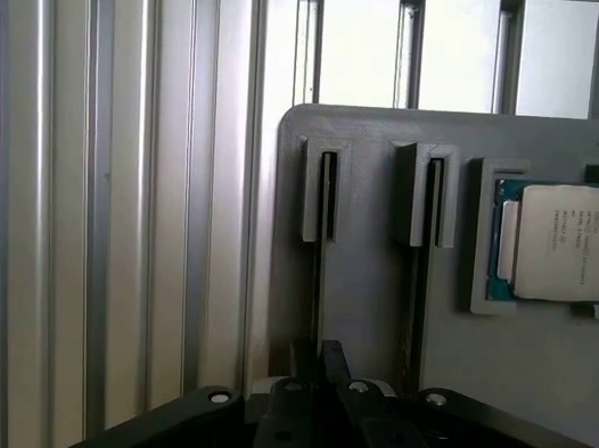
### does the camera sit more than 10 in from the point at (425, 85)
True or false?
False.

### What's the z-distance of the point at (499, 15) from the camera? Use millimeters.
179 mm from the camera.

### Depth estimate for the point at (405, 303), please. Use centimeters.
It's roughly 17.6 cm from the lens.

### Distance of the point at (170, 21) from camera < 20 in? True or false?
True.

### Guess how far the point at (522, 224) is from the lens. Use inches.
Looks like 6.4 in.

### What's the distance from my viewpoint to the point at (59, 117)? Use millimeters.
Roughly 170 mm from the viewpoint.

